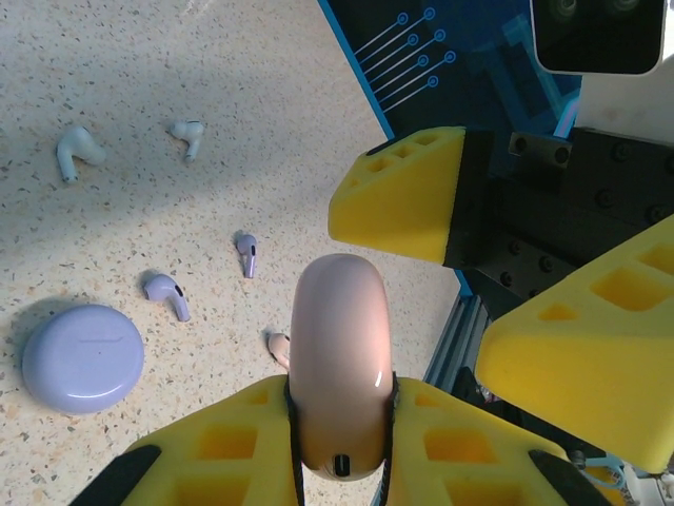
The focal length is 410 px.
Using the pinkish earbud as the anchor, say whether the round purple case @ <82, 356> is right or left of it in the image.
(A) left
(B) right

(A)

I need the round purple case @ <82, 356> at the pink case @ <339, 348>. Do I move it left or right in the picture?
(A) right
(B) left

(A)

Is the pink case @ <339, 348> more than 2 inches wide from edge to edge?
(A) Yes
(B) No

(B)

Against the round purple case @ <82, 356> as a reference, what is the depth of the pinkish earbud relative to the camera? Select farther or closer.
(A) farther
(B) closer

(A)

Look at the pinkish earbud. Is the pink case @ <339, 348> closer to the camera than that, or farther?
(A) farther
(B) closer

(B)

